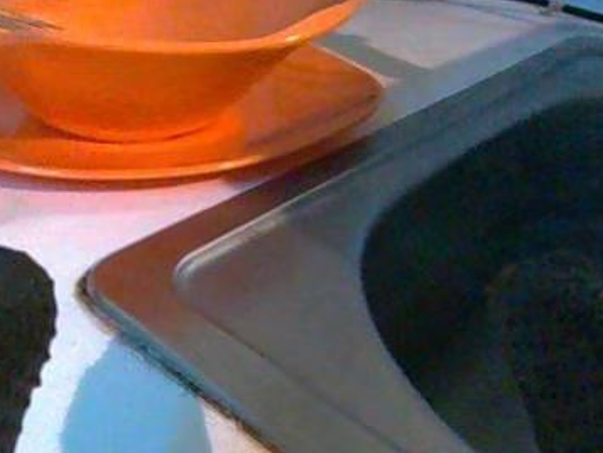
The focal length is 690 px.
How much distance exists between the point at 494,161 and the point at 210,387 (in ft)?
0.747

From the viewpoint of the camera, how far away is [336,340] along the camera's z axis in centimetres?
20.0

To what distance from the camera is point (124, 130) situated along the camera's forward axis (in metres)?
0.263

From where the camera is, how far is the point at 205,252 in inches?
9.02

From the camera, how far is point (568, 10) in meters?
0.521

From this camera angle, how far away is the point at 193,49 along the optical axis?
0.214 meters

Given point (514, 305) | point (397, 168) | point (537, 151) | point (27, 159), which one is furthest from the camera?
point (537, 151)

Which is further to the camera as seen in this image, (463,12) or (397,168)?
(463,12)

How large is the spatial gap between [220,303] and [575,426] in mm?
136

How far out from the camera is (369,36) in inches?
18.10

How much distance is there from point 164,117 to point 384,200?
0.306 ft

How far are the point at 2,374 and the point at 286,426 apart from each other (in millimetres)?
103

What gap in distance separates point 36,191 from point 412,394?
0.157m

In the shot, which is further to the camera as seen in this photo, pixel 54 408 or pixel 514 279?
pixel 54 408

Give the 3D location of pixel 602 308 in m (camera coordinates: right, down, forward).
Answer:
(0.034, 0.009, 0.082)

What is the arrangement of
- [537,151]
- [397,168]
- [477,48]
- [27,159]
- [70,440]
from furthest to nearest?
[477,48]
[537,151]
[397,168]
[27,159]
[70,440]

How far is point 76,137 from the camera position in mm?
274

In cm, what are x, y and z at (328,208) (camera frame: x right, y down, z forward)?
(1.0, -0.7, 26.3)

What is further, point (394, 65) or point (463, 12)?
point (463, 12)

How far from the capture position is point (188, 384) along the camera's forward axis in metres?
0.180

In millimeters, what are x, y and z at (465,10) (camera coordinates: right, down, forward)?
(121, -161, 523)

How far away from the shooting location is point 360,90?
330mm

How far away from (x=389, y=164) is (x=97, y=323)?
0.155 meters
